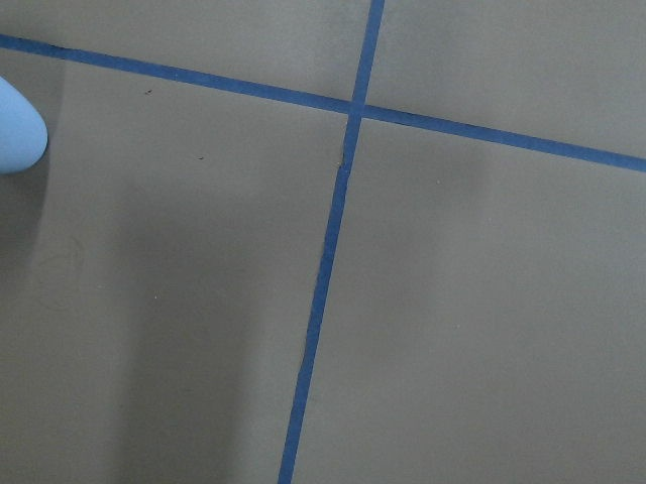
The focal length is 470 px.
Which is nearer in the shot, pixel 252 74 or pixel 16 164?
pixel 16 164

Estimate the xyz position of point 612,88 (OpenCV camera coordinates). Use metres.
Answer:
(0.228, -0.121, 0.369)

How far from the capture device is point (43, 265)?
1.170 feet

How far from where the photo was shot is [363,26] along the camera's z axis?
0.364 m

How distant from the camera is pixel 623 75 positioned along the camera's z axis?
0.369 metres

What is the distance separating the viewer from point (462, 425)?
364 mm

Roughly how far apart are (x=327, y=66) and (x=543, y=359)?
0.936 feet

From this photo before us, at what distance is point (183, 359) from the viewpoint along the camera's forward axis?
0.359m

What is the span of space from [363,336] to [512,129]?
200 mm

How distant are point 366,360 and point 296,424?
7.3 cm

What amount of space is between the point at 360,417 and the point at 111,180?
26.5cm

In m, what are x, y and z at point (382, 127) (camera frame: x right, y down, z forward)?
(0.045, -0.088, 0.364)

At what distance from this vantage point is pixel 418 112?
36.5 cm

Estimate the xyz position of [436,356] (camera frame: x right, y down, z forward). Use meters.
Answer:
(0.088, 0.091, 0.364)

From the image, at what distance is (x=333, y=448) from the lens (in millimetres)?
362

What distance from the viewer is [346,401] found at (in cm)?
36.2

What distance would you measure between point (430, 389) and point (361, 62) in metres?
0.261

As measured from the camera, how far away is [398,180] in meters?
0.364

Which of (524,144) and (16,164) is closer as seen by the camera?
(16,164)

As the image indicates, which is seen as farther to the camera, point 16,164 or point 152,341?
point 152,341

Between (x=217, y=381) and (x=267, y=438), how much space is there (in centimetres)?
5.9
